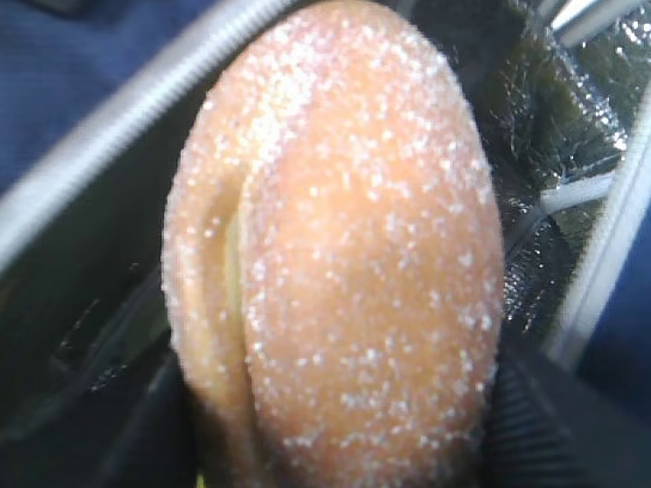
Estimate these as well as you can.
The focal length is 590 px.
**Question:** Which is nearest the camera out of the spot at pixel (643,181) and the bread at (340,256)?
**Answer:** the bread at (340,256)

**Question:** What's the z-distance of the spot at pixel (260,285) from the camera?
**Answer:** 0.079 metres

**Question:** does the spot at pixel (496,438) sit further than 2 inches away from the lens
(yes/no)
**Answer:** yes

